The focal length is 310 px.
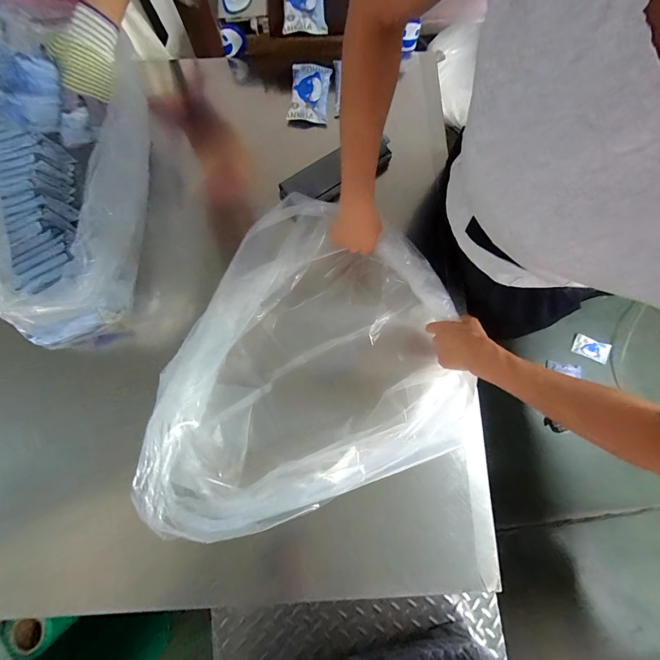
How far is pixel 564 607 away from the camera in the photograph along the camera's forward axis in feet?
4.115

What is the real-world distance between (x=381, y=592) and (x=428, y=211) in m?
0.733

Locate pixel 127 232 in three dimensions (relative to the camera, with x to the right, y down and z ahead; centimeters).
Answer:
(-34.6, -16.6, 52.9)

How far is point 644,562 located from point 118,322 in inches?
79.25

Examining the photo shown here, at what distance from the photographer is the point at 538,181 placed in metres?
0.210

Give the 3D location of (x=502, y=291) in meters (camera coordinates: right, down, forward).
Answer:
(0.265, -0.060, 0.485)

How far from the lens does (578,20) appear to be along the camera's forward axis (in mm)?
161

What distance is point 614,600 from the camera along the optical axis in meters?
1.277

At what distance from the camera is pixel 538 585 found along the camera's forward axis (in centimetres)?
125.8

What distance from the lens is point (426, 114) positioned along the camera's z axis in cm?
78.7

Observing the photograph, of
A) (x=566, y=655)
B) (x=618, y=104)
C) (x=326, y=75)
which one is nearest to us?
(x=618, y=104)

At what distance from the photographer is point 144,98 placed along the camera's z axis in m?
0.586

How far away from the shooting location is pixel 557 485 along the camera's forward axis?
4.561 ft

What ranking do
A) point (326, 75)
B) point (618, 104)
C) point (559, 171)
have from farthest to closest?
point (326, 75)
point (559, 171)
point (618, 104)

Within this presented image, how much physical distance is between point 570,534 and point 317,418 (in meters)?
1.379

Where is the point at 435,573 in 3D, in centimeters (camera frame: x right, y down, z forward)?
(17.4, 40.4, 52.4)

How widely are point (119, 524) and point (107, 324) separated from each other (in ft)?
1.389

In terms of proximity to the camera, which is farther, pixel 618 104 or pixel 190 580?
pixel 190 580

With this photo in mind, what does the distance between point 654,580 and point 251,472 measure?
1768mm

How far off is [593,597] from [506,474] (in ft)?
1.672

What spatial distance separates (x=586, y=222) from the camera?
0.674 feet

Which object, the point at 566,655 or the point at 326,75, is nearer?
the point at 326,75

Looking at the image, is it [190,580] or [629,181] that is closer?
[629,181]
